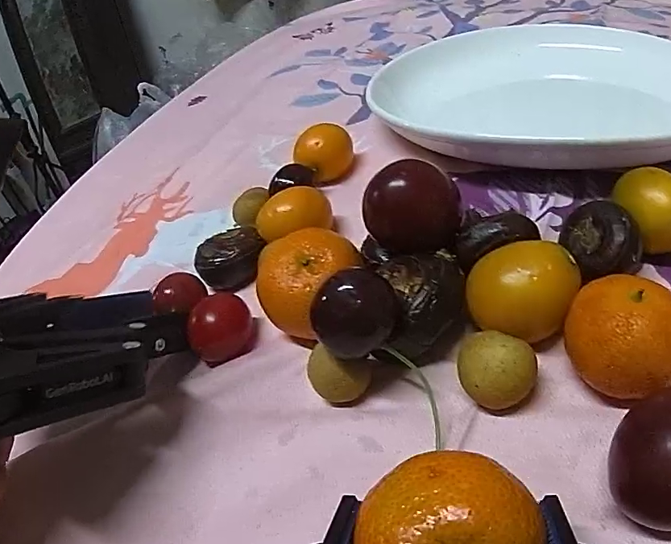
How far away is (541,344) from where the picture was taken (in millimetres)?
168

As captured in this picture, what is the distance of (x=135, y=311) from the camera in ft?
0.74

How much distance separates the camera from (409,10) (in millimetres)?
608

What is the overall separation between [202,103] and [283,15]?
0.92 m

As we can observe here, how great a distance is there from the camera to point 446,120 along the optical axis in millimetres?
321

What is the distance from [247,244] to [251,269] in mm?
13

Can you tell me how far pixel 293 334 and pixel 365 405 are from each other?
0.05 meters

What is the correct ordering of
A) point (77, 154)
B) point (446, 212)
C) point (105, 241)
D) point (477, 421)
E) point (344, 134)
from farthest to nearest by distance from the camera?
1. point (77, 154)
2. point (105, 241)
3. point (344, 134)
4. point (446, 212)
5. point (477, 421)

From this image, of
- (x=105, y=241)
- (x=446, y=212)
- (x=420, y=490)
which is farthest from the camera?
(x=105, y=241)

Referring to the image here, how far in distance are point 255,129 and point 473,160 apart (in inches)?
9.29

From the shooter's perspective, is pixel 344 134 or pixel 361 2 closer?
pixel 344 134

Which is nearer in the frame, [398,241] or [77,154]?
[398,241]

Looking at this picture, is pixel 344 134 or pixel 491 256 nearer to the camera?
pixel 491 256

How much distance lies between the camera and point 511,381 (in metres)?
0.14

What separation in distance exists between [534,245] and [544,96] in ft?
0.70

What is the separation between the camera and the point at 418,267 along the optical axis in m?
0.18

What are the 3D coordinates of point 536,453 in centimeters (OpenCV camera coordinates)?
(6.2, 5.6, 13.7)

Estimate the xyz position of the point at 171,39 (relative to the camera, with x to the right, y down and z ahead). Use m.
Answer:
(-0.601, -0.824, 1.533)

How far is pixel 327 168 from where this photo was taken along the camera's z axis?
30.4cm

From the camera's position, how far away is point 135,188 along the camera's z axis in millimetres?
430

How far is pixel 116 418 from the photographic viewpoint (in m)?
0.22

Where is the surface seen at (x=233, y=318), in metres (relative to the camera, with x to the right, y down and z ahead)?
(-0.045, 0.018, 0.213)

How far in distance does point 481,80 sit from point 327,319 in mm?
290
